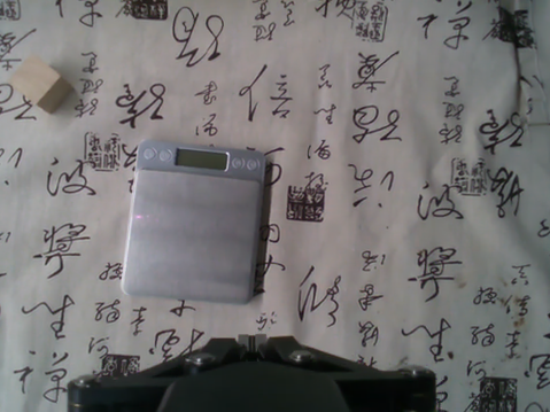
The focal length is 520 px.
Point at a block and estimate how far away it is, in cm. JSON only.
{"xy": [37, 80], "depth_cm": 40.7}
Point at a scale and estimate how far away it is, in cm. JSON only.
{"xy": [198, 183], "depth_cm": 41.9}
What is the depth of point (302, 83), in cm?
44.1
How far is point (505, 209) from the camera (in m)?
0.435
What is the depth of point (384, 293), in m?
0.426
